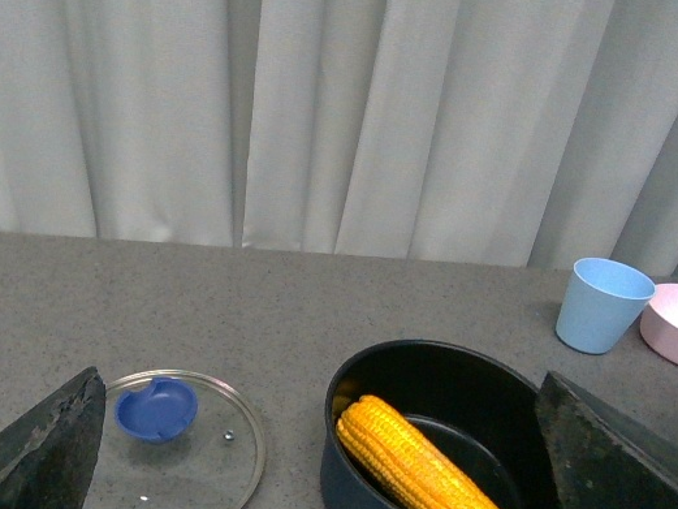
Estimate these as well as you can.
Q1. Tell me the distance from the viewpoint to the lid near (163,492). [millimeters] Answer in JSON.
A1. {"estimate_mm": 388}

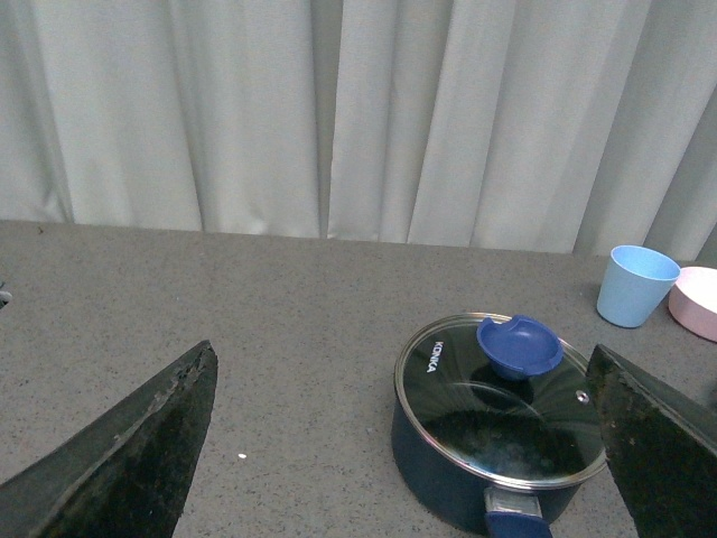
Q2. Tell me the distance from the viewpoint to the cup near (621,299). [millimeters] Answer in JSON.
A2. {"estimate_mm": 547}

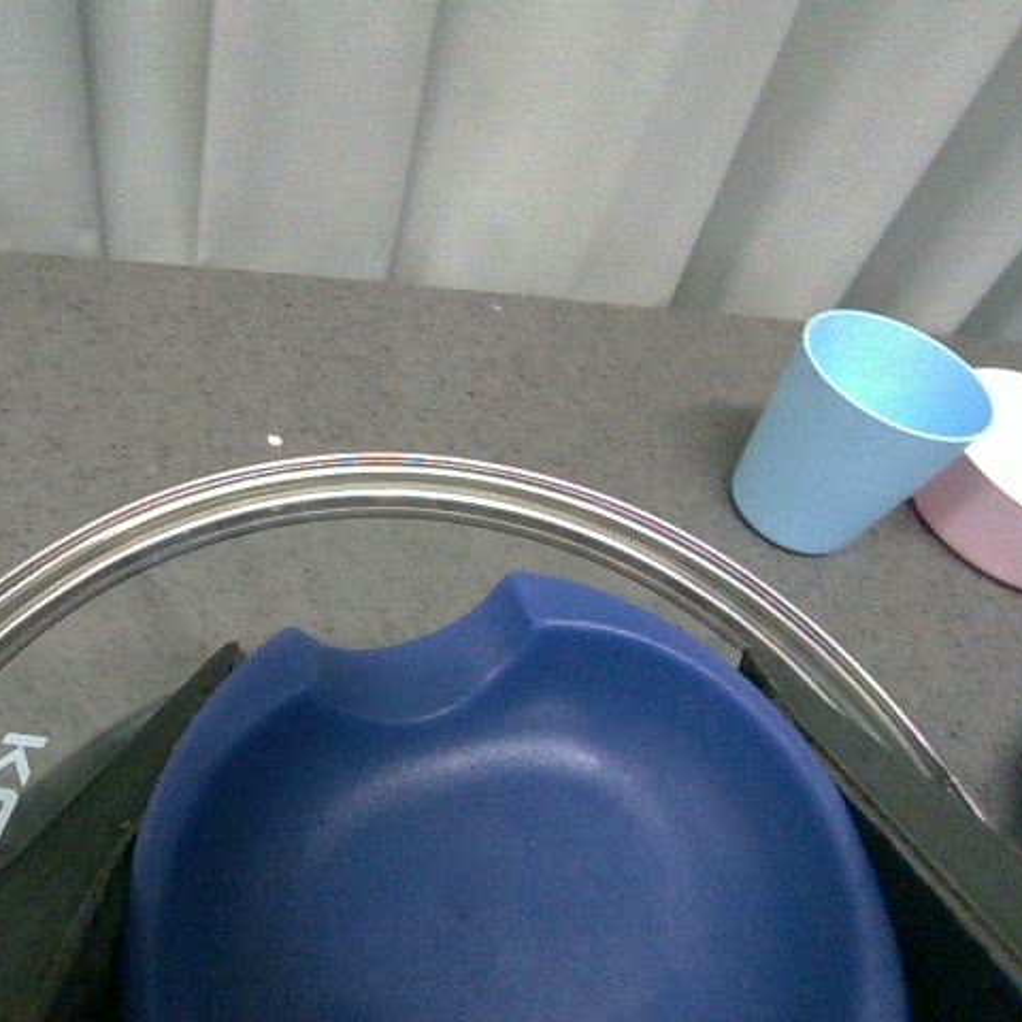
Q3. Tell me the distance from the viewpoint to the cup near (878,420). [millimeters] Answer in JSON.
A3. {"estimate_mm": 304}

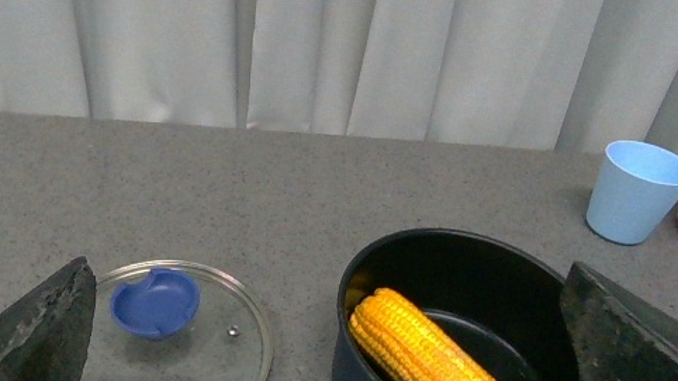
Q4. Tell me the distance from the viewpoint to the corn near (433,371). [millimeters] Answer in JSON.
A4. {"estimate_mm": 351}

